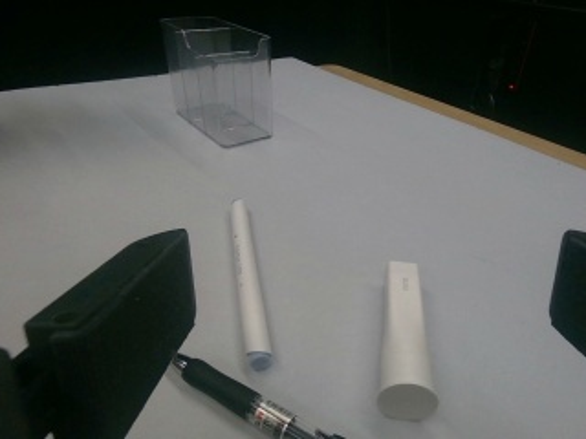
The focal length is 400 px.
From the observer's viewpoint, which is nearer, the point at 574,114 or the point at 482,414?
the point at 482,414

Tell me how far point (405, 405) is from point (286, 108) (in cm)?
41.3

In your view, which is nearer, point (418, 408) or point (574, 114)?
point (418, 408)

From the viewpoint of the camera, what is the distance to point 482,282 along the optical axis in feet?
0.817

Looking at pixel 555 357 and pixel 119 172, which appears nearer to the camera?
pixel 555 357

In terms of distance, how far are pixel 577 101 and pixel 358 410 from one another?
6.281ft

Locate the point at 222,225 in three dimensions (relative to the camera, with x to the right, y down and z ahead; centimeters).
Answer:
(-5.1, 0.5, 30.0)

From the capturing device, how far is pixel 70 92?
0.535m

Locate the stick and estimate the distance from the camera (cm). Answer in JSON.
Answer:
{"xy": [249, 278], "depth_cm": 23.7}

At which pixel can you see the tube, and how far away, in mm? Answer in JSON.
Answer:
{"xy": [405, 337], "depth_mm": 185}

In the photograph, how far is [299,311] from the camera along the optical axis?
0.755 ft

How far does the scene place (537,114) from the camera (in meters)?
1.798

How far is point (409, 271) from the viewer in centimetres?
22.8

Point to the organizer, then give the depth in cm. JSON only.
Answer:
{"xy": [217, 81], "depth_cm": 37.5}

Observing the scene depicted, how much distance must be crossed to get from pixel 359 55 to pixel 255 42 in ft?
3.967

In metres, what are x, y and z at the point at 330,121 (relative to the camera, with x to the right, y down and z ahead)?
(0.046, -0.119, 0.480)

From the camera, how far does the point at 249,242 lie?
26.8 cm

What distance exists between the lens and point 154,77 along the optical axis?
60.6 cm

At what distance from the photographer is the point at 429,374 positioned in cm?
16.9

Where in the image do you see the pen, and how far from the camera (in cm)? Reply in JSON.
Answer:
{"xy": [244, 403], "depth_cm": 17.5}

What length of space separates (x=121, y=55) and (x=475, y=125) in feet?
1.994
